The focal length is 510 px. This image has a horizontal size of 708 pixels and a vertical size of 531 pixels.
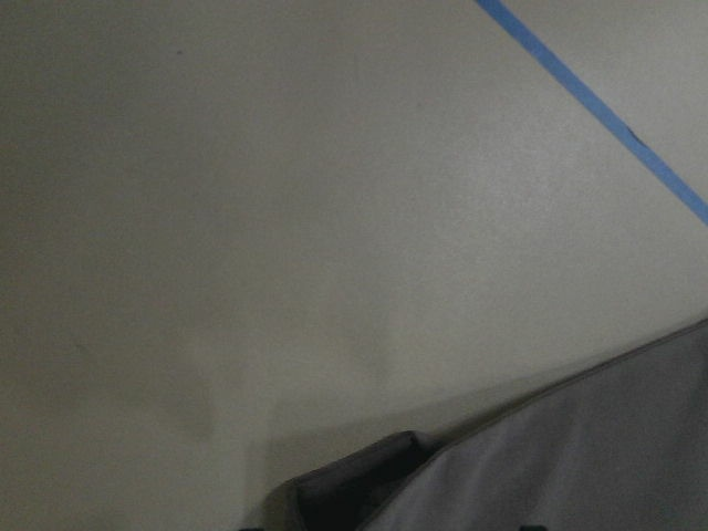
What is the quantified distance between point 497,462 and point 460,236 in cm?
10.3

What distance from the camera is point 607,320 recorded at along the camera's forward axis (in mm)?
257

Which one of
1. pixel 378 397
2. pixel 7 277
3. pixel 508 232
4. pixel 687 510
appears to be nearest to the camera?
pixel 7 277

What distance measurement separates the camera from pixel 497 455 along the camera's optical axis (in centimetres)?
23.1

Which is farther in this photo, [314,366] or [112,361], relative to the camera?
[314,366]

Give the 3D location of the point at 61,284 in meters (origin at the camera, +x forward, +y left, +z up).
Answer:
(0.184, 0.105, -0.006)

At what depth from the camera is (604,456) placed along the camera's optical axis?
9.82 inches

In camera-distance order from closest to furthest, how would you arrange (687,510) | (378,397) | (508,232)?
(378,397), (508,232), (687,510)

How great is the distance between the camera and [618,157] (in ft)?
0.87

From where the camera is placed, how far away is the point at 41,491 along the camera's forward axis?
0.18 meters

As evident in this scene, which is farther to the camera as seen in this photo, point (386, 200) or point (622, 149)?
point (622, 149)

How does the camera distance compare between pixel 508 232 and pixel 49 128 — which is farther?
pixel 508 232

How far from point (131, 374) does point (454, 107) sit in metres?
0.18

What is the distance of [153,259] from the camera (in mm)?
193

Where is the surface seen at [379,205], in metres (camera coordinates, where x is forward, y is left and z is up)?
(0.223, -0.011, 0.027)

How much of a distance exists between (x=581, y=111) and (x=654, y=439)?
0.17 m

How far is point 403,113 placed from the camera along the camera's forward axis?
0.751ft

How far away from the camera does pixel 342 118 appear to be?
0.22 metres

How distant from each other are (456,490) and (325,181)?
0.14 meters

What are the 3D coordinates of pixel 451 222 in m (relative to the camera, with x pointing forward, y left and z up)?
(0.233, -0.044, 0.021)

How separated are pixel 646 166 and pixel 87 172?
0.26m

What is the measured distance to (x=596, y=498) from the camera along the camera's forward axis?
0.25 meters

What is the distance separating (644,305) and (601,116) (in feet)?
0.33
